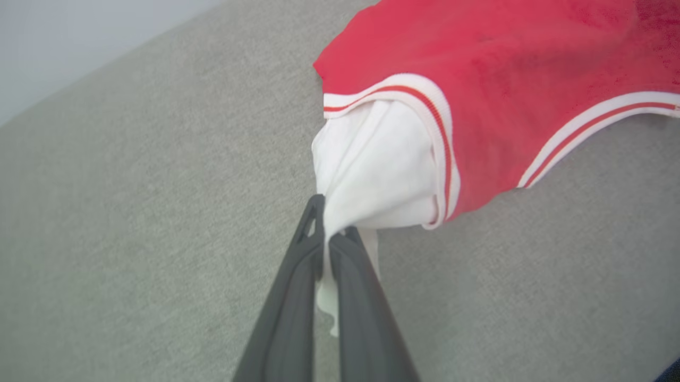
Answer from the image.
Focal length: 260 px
Input: Which sits in front relative to the camera, the point at [151, 19] or the point at [198, 296]?
Output: point at [198, 296]
Input: How far into the scene is the point at [53, 229], counting from the camera? I need it in cm. Just the number.
Output: 20.3
Input: What is the depth value of the point at [179, 206]? I need it in cm. Just the number.
Output: 19.4
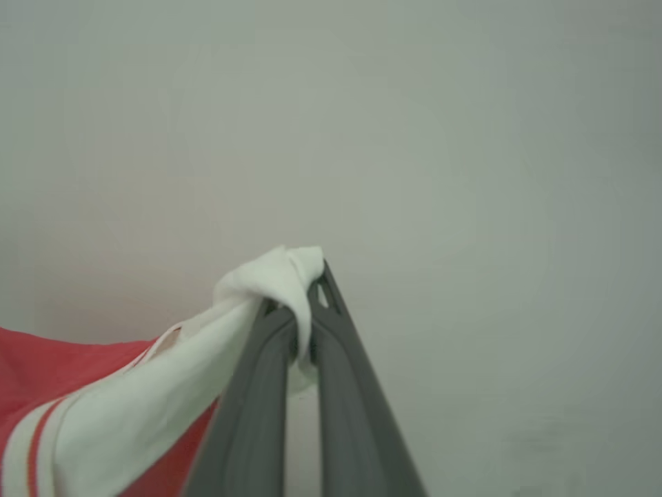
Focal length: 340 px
Input: How far into the scene is the point at [344, 163], counting from the camera? I need it in cm. Just the number.
Output: 32.5
Input: What is the depth value of the point at [293, 48]? I need it in cm. Just the number.
Output: 30.2
